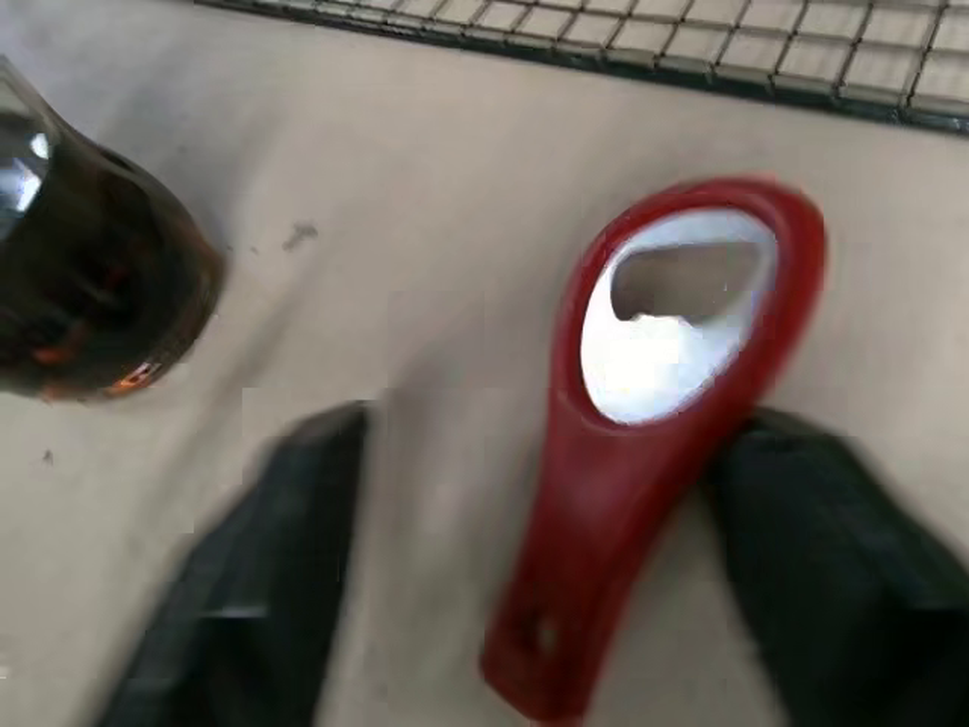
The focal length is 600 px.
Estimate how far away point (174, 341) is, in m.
0.127
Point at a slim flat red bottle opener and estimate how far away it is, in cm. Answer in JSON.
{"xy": [653, 409], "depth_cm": 8.5}
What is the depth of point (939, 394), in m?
0.091
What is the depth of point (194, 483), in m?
0.120
